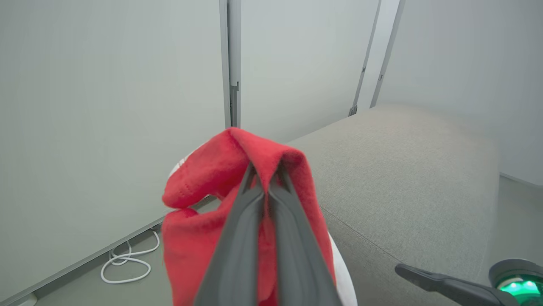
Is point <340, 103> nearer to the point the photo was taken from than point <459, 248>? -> No
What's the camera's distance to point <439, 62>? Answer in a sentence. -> The distance from the camera to point <439, 62> comes out to 1.081 meters.
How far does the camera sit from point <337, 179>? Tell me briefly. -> The camera depth at point <337, 179> is 0.496 meters.
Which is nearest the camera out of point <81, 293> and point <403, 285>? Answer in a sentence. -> In the depth comparison of point <81, 293> and point <403, 285>, the closer one is point <403, 285>.
